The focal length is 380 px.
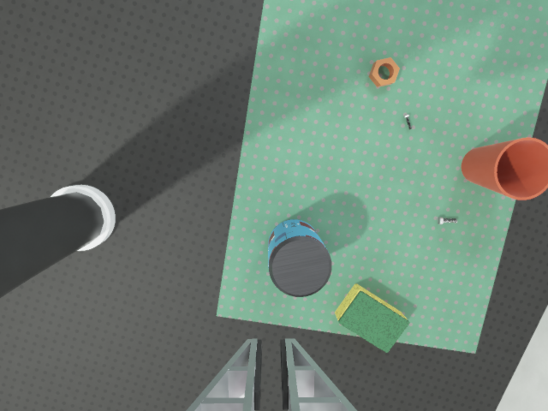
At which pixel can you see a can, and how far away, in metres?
(298, 259), 0.432 metres

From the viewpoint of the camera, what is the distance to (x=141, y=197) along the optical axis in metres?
0.527

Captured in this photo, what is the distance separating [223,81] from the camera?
0.506 meters

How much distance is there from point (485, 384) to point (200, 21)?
26.68 inches

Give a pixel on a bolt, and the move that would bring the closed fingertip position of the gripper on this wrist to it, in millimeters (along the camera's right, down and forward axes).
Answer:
(408,121), offset (185, -175, 358)

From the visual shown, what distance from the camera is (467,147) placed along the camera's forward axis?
52.7cm

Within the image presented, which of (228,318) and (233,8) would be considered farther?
(228,318)

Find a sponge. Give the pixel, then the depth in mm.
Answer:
(371, 318), 526 mm

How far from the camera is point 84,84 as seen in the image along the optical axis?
50.2 centimetres

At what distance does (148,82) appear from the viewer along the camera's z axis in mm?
504

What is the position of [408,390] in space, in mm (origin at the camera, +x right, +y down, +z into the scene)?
(209, 288, 582)

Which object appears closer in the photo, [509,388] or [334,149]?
[334,149]

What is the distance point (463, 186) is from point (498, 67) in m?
0.167

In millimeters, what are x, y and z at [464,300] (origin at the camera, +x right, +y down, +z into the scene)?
(285, 142, 562)

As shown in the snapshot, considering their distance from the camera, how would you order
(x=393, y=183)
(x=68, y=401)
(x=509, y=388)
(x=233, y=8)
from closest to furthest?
(x=233, y=8) < (x=393, y=183) < (x=68, y=401) < (x=509, y=388)

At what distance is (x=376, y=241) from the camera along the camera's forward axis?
544mm

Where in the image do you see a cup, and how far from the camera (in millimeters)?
(513, 169), 497 millimeters

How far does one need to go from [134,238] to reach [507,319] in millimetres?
568

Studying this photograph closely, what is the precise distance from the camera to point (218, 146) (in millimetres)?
519

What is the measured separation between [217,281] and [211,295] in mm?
24

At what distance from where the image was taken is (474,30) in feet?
1.652

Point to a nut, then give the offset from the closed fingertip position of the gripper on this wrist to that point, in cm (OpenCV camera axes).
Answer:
(390, 67), offset (15.6, -24.3, 34.2)
